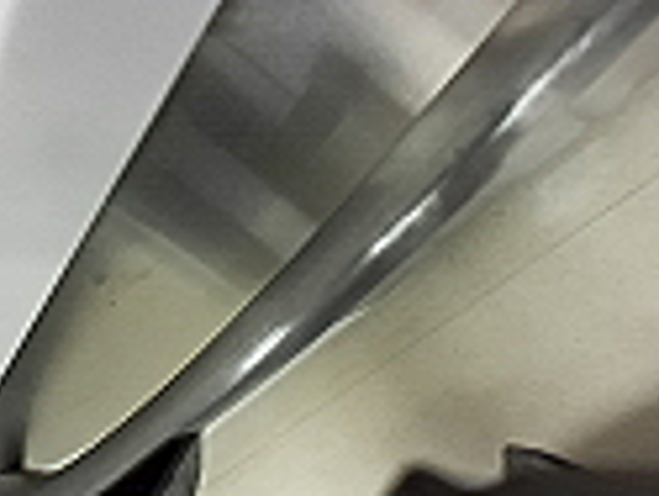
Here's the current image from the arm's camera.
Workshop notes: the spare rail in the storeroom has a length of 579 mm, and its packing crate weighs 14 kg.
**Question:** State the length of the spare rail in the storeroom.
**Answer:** The spare rail is 579 mm long.

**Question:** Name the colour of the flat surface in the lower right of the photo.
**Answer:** It is a pale beige or cream colour.

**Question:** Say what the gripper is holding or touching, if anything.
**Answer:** A dark tip at the lower left seems to meet the shiny bar, but it isn't clear whether the gripper is holding it.

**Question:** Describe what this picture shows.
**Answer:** A blurry close-up shows a shiny, curved silver bar running diagonally across the view, with a pale grey panel at the upper left, a beige surface at the lower right and dark shapes along the bottom edge.

**Question:** Guess how far the surface at (x=192, y=102) is from the lens. Give it in mm.
**Answer:** 129 mm

